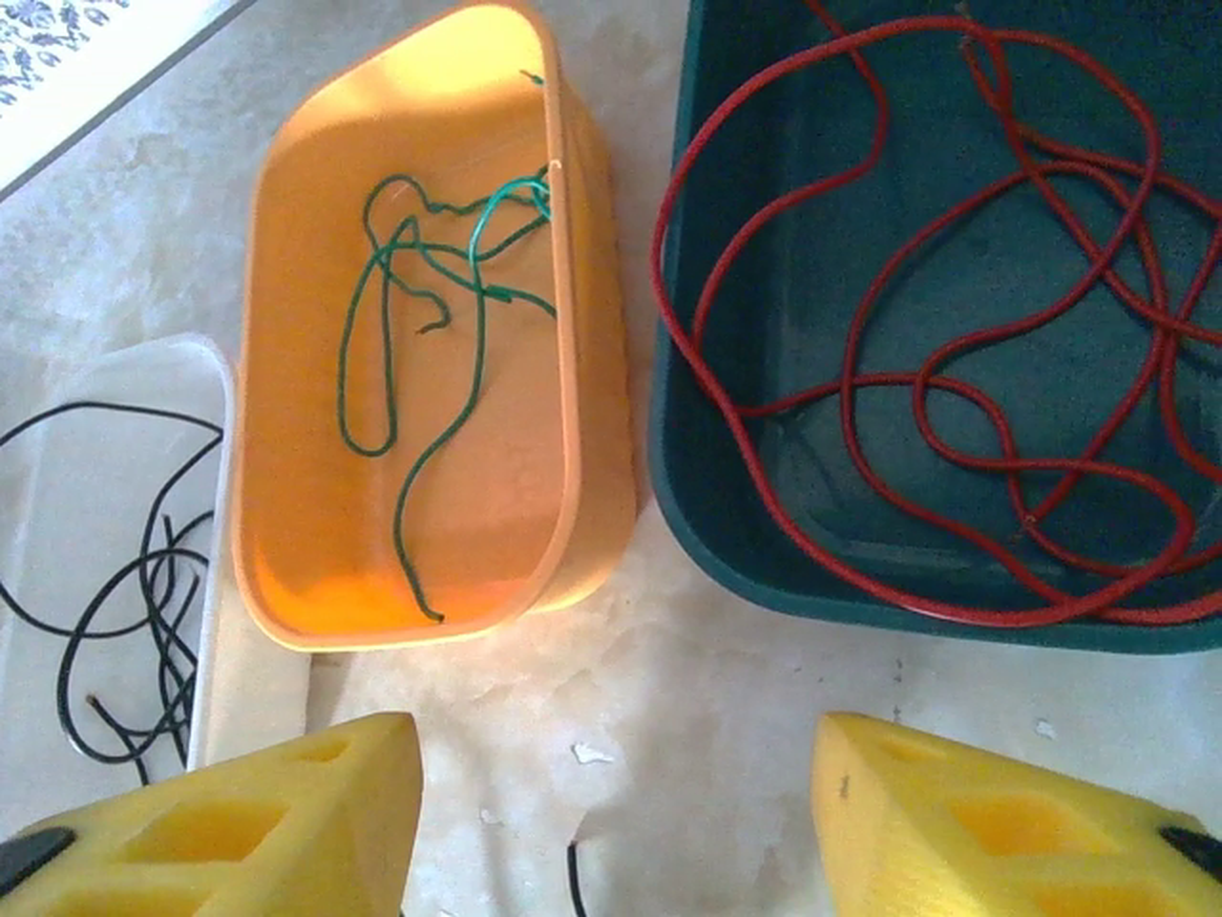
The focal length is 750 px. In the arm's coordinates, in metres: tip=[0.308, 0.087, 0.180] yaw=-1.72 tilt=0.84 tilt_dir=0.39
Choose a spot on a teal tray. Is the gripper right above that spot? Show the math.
Teal tray: pixel (802, 574)
Spot straight below the gripper: (879, 686)
Offset right in the image ≈ -0.011 m
Offset up in the image ≈ 0.034 m
Image right, in the arm's axes = (cos(yaw), sin(yaw)) = (cos(-1.72), sin(-1.72)) = (-0.149, -0.989)
Image up, in the arm's axes = (-sin(yaw), cos(yaw)) = (0.989, -0.149)
Move = offset right × image right + offset up × image up = -0.011 × (-0.149, -0.989) + 0.034 × (0.989, -0.149) = (0.035, 0.006) m
New position = tip + move = (0.308, 0.087) + (0.035, 0.006) = (0.343, 0.093) m
Length of the move = √(0.035² + 0.006²) = 0.036 m
Lined up (within 0.02 m)? 0.036 ≥ 0.02, so no
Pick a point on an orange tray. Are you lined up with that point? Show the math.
Orange tray: pixel (592, 287)
Spot straight below the gripper: (879, 686)
Offset right in the image ≈ -0.076 m
Offset up in the image ≈ 0.135 m
Image right, in the arm's axes = (cos(yaw), sin(yaw)) = (cos(-1.72), sin(-1.72)) = (-0.149, -0.989)
Image up, in the arm's axes = (-sin(yaw), cos(yaw)) = (0.989, -0.149)
Move = offset right × image right + offset up × image up = -0.076 × (-0.149, -0.989) + 0.135 × (0.989, -0.149) = (0.145, 0.055) m
New position = tip + move = (0.308, 0.087) + (0.145, 0.055) = (0.453, 0.142) m
Length of the move = √(0.145² + 0.055²) = 0.155 m
Lined up (within 0.02 m)? 0.155 ≥ 0.02, so no
